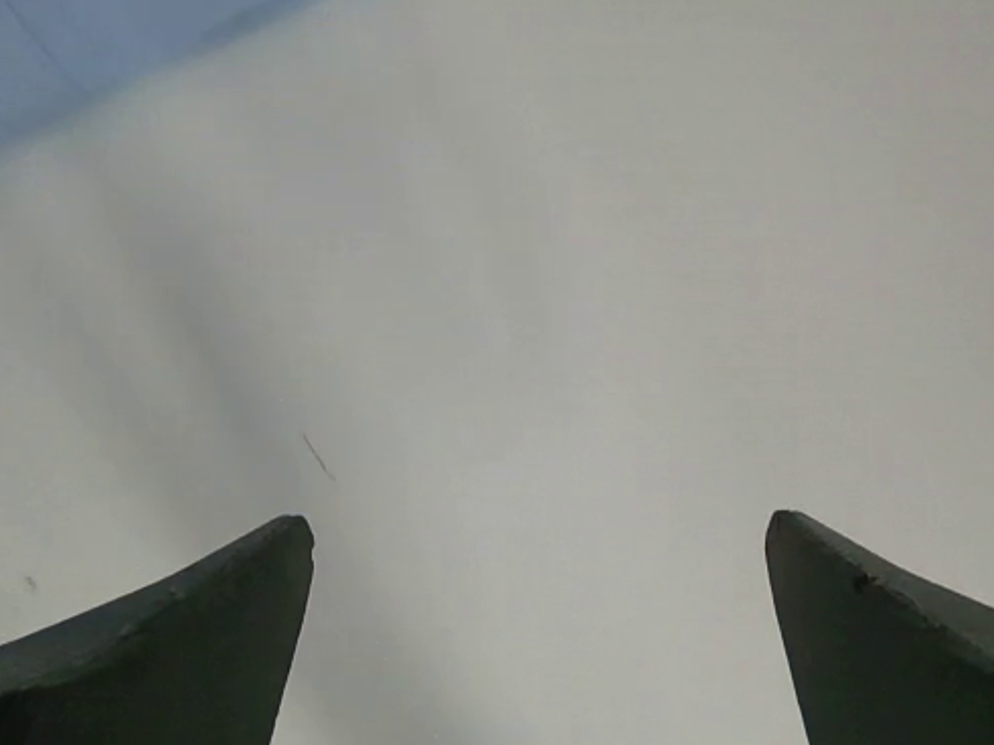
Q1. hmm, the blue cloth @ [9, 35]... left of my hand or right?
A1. Left

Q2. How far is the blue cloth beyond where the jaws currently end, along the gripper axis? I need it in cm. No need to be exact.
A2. 22 cm

